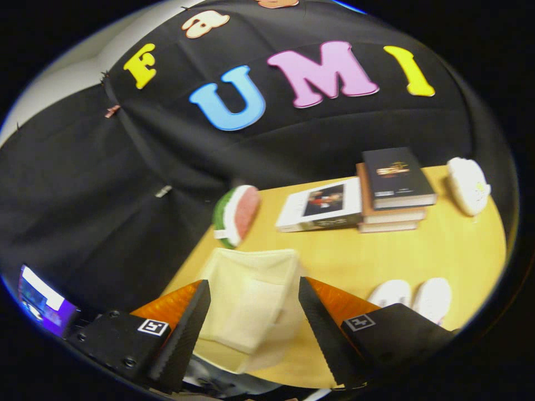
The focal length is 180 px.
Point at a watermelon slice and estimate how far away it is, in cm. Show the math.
Pixel: (238, 205)
Edge pixels: (216, 205), (252, 223)
Size in pixels = sqrt((252 - 216)^2 + (223 - 205)^2) = 40 px
Real size: about 14.4 cm
Distance = focal length * real size / size in pixels = 180 * 14.4 / 40 = 64.8 cm
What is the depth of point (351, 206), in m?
0.421
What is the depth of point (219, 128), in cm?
74.6
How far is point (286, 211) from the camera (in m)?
0.589
